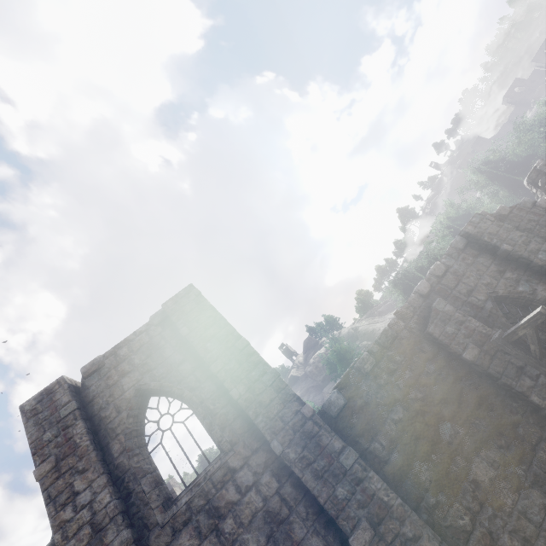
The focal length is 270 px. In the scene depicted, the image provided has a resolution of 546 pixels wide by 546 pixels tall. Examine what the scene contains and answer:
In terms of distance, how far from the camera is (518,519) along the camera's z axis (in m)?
5.82

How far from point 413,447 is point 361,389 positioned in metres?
1.70

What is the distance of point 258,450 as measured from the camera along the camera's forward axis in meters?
6.93

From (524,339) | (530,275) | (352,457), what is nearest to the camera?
(352,457)

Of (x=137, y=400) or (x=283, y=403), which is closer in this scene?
(x=283, y=403)

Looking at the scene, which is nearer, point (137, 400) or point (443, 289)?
point (137, 400)

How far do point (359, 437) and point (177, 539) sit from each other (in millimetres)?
4742

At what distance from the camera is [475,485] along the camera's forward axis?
6.21m

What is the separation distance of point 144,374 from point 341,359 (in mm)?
36137

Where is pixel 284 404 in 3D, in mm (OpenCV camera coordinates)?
(306, 3499, 7246)

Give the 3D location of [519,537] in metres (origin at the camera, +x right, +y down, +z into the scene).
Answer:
(5.12, 5.48, 5.66)

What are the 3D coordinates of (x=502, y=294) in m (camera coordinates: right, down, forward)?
(7.57, 0.72, 9.02)

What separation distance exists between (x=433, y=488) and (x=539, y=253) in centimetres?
843

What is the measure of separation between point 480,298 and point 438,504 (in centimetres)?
606

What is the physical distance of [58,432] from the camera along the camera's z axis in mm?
7336

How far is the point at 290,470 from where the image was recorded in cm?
664

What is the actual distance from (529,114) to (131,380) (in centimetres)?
10839

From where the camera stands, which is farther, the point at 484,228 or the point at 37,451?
the point at 484,228

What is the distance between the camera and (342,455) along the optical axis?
21.2 feet

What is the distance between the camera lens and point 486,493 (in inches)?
241

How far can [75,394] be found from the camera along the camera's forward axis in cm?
812

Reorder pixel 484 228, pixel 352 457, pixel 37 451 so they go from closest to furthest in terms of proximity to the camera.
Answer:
pixel 352 457 < pixel 37 451 < pixel 484 228

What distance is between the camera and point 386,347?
26.9 ft
